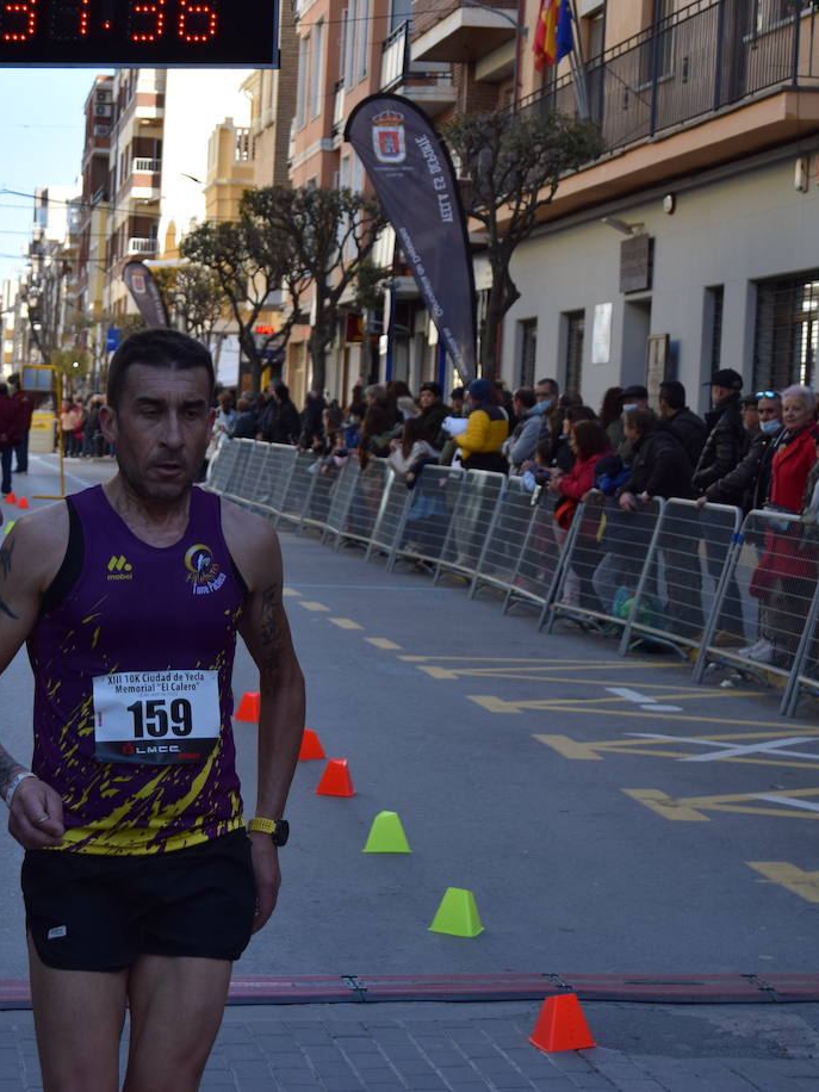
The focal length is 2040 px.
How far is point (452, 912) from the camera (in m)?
6.586
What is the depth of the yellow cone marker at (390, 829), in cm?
778.5
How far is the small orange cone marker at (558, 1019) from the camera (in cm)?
542.2
